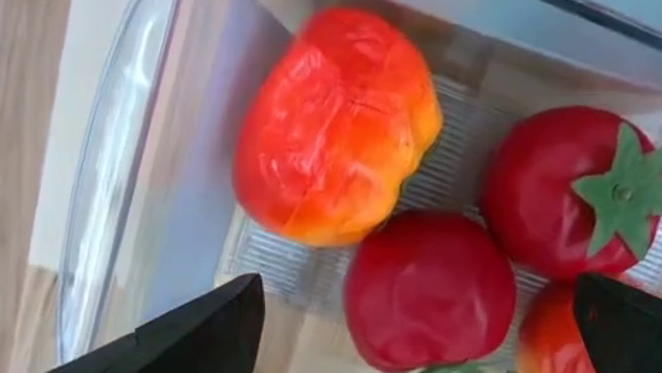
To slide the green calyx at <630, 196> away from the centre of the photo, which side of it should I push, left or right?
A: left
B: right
A
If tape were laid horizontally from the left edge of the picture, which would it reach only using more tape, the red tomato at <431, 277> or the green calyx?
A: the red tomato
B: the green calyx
B
